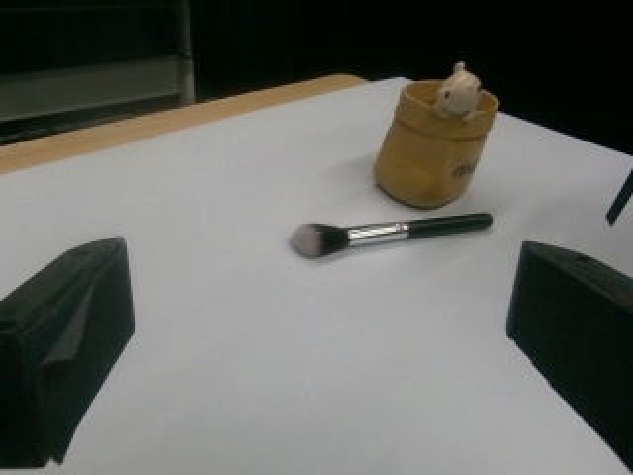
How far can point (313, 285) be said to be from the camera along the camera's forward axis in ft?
0.86

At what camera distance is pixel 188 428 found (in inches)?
7.08

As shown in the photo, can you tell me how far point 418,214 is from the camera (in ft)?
1.11

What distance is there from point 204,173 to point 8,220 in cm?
14.8

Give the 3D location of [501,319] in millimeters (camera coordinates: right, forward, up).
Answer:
(107, 260, -48)

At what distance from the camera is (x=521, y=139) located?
49.3cm

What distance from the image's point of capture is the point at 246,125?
44.3 centimetres

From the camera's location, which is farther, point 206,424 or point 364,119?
point 364,119

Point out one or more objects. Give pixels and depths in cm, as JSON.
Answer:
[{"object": "wooden cup", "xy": [434, 143], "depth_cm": 31.4}]

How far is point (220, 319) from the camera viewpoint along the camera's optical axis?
23.1cm

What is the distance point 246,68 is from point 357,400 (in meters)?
1.81

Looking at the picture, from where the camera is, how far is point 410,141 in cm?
32.2

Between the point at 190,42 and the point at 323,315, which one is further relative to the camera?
the point at 190,42

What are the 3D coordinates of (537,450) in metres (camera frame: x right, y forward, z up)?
(0.096, 0.197, -0.094)

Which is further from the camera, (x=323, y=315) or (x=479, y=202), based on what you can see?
(x=479, y=202)

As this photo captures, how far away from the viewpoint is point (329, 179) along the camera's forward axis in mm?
372

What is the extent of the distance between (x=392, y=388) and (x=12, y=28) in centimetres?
162.2

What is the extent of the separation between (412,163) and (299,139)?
0.465 ft
